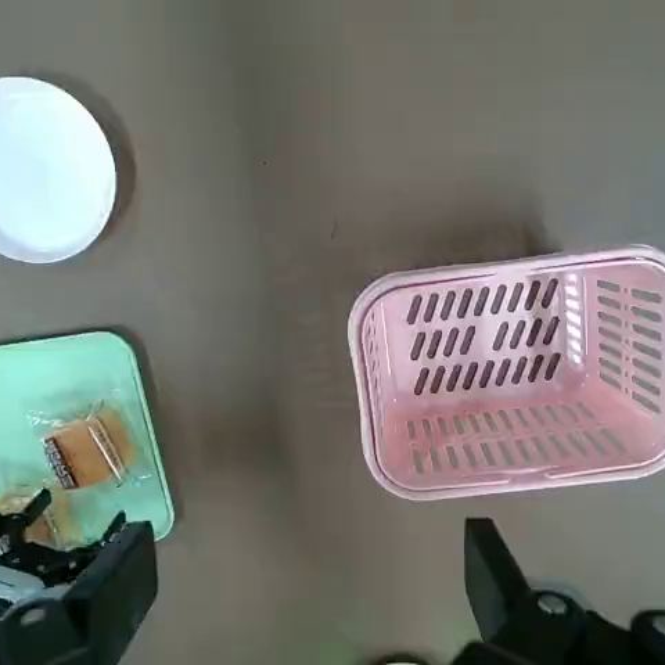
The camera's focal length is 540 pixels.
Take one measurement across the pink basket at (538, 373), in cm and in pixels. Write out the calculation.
Real span ≈ 19.5 cm
Edges: (515, 262), (539, 488)
Span in pixels = √((539 − 515)² + (488 − 262)²) = 227 px
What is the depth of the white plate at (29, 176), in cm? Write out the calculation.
Real span ≈ 18.5 cm
Edges: (28, 78), (28, 261)
Span in pixels = 261 − 78 = 183 px
Depth = focal length × real span / span in pixels = 540 × 18.5 / 183 = 54.6 cm
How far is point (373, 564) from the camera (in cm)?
65.8
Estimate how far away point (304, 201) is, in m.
0.562
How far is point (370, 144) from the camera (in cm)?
54.6
